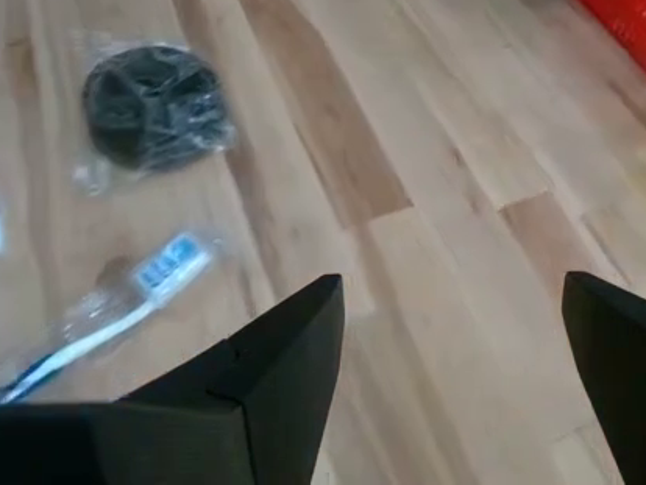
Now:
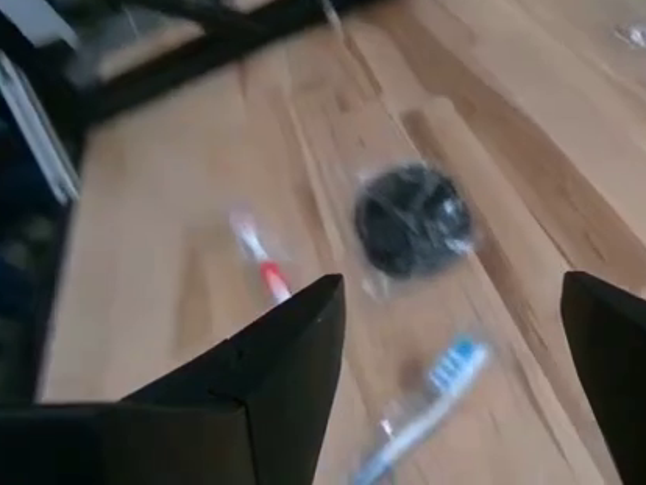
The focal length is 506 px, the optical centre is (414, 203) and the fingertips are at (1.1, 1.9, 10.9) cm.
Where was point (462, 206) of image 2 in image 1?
[220, 102]
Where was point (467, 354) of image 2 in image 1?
[187, 257]
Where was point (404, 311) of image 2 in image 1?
[123, 202]
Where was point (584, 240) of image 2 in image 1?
[341, 158]
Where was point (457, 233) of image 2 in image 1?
[207, 129]
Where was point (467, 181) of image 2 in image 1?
[232, 77]
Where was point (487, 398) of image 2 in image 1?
[200, 304]
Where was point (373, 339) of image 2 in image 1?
[76, 230]
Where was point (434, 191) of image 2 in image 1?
[190, 79]
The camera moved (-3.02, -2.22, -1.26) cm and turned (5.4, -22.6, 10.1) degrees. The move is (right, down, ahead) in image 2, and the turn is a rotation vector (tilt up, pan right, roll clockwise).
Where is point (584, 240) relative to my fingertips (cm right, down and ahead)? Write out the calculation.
Match in image 1: (341, 158)
Lens distortion: small
Corrected for the turn = (341, 158) rotated by (-5.4, 22.6, -10.1) degrees = (540, 201)
Parallax in x = 540 − 584 = -44 px
Pixels from centre = 540 − 414 = 126 px
Depth = (focal length × move right − pixels from centre × move ahead) ÷ parallax = (506 × (-3.02) − 126 × (-1.26)) ÷ (-44) = (-1528.12 − (-158.76)) ÷ (-44) = -1369.36 ÷ (-44) = 31.1 cm
Right of the camera = (x − centre x) × depth ÷ focal length = (584 − 414) × 31.1 ÷ 506 = 10.4 cm
Down from the camera = (y − centre y) × depth ÷ focal length = (240 − 203) × 31.1 ÷ 506 = 2.3 cm
Offset = (right, down, depth) − fingertips = (10.4, 2.3, 31.1) − (1.1, 1.9, 10.9) = (9.3, 0.4, 20.2) cm
Between the fingers? no
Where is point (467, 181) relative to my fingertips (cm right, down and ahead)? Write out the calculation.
Match in image 1: (232, 77)
Lens distortion: small
Corrected for the turn = (232, 77) rotated by (-5.4, 22.6, -10.1) degrees = (426, 147)
Parallax in x = 426 − 467 = -41 px
Pixels from centre = 426 − 414 = 12 px
Depth = (focal length × move right − pixels from centre × move ahead) ÷ parallax = (506 × (-3.02) − 12 × (-1.26)) ÷ (-41) = (-1528.12 − (-15.12)) ÷ (-41) = -1513 ÷ (-41) = 36.9 cm
Right of the camera = (x − centre x) × depth ÷ focal length = (467 − 414) × 36.9 ÷ 506 = 3.9 cm
Down from the camera = (y − centre y) × depth ÷ focal length = (181 − 203) × 36.9 ÷ 506 = -1.6 cm
Offset = (right, down, depth) − fingertips = (3.9, -1.6, 36.9) − (1.1, 1.9, 10.9) = (2.8, -3.5, 26.0) cm
Between the fingers? no
